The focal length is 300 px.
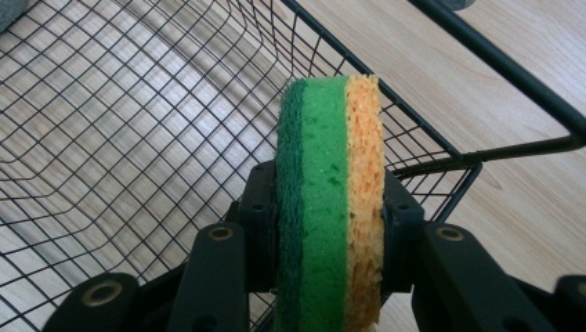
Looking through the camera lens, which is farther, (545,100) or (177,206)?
(177,206)

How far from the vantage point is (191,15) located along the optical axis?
0.604ft

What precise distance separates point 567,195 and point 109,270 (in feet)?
0.923

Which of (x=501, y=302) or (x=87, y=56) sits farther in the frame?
(x=87, y=56)

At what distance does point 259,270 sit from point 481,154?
81 mm

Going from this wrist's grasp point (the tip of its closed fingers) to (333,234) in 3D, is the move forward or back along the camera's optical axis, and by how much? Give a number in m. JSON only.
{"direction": "back", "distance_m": 0.042}

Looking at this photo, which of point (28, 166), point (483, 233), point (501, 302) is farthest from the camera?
point (483, 233)

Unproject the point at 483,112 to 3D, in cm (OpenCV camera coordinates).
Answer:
(12.5, -3.5, 19.6)

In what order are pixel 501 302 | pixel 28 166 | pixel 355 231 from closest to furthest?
pixel 501 302, pixel 355 231, pixel 28 166

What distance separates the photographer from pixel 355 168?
0.235 feet

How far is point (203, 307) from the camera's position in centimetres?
5.0

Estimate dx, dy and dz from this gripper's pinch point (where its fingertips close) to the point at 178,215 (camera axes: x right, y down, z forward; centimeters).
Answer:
(-7.2, 2.1, 5.5)

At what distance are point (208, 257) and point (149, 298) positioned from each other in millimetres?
16

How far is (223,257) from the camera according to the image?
0.063 m

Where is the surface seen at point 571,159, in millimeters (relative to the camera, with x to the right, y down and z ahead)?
(185, -4, 198)

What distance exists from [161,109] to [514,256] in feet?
0.761

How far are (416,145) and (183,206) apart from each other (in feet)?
0.476

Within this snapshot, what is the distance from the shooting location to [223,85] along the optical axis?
0.180m

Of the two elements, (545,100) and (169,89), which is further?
(169,89)

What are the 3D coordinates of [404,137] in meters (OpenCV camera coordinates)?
(0.070, -0.018, 0.189)

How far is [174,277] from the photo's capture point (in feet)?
0.223

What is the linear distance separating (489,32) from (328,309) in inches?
8.80

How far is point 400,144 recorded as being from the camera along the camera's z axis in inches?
7.36

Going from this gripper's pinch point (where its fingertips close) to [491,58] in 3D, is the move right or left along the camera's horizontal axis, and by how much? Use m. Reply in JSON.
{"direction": "right", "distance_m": 0.034}

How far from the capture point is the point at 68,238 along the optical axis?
0.161 metres

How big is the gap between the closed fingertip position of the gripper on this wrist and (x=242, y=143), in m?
0.077

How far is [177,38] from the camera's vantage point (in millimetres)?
181
